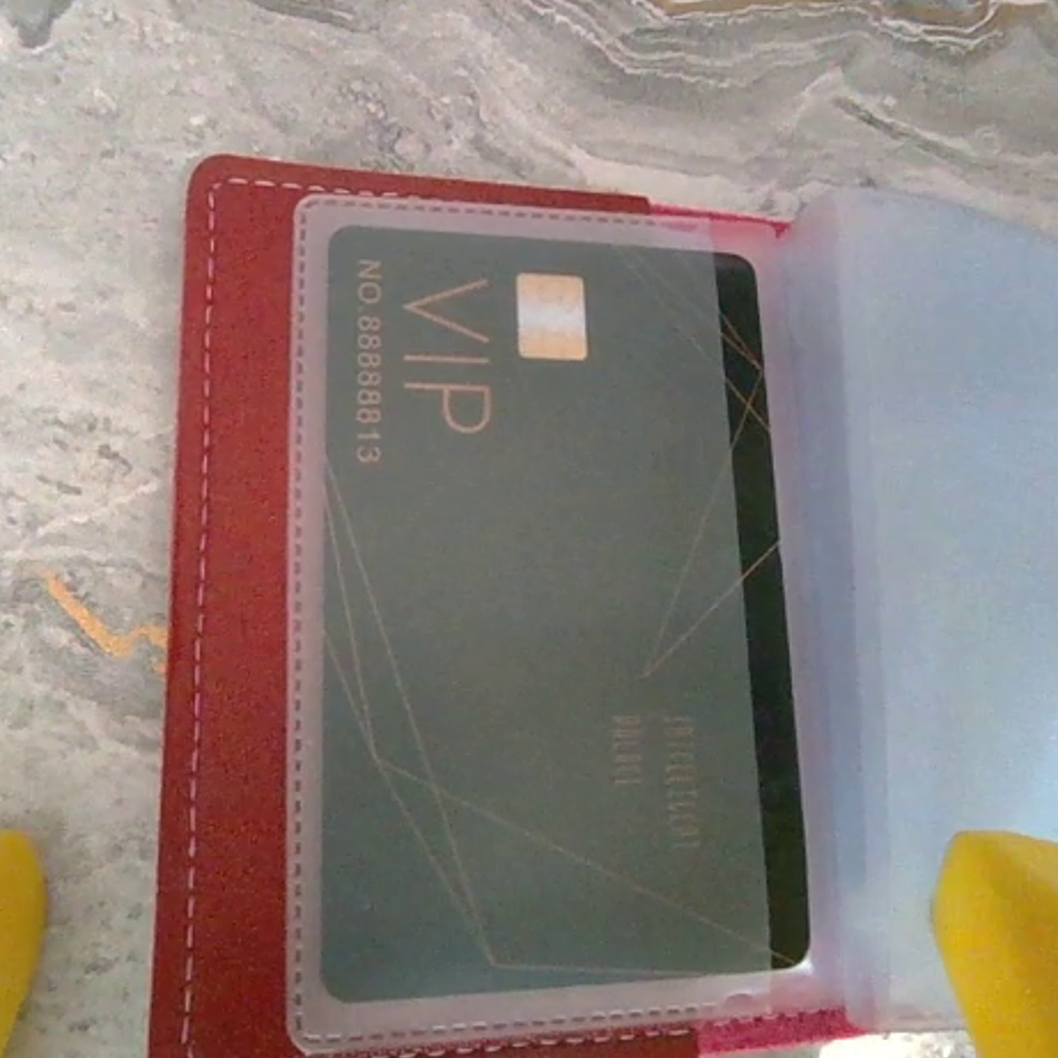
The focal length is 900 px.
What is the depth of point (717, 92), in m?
0.129
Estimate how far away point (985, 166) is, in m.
0.135
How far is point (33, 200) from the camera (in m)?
0.109
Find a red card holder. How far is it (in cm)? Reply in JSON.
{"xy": [219, 1015], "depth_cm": 9.0}
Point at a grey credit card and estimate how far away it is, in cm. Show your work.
Position in the image: (561, 749)
Endpoints: (539, 237), (565, 985)
Size in pixels = sqrt((565 - 539)**2 + (985 - 237)**2) = 748 px
Real size ~ 8.6 cm
Distance from the camera = focal length * real size / size in pixels = 900 * 8.6 / 748 = 10.3 cm
